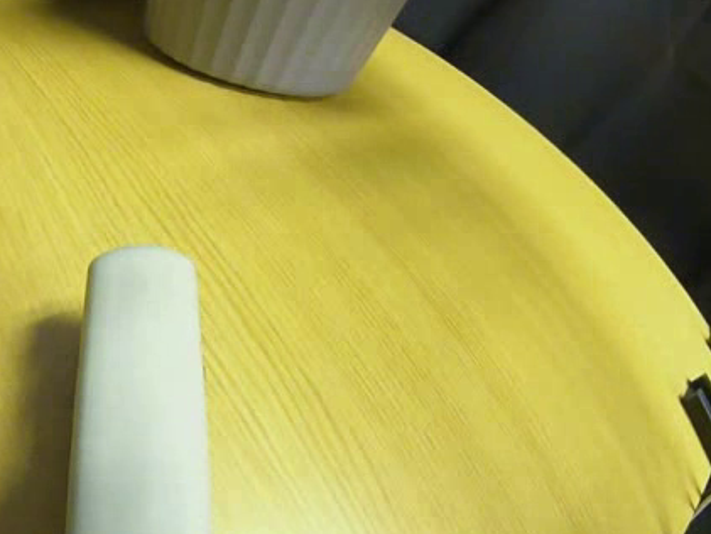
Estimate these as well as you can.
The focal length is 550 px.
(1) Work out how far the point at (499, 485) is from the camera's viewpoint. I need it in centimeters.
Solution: About 23 cm
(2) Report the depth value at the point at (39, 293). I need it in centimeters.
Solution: About 19 cm
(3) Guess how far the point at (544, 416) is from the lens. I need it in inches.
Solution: About 11 in
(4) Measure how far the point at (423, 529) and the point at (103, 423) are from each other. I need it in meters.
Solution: About 0.15 m
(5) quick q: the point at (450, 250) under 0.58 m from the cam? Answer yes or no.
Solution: Yes
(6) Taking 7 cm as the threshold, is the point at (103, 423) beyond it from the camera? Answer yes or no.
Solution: Yes
